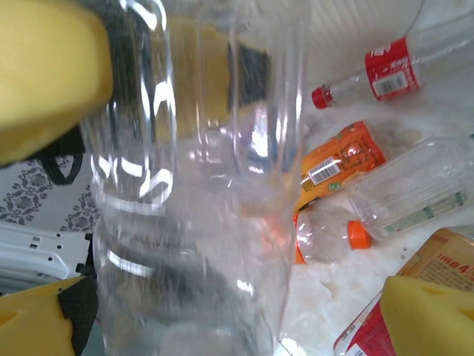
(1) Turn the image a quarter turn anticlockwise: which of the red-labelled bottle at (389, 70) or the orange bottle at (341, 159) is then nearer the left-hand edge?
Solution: The red-labelled bottle
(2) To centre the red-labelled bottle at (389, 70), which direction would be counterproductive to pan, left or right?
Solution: Left
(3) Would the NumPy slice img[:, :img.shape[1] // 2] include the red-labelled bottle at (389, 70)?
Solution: No
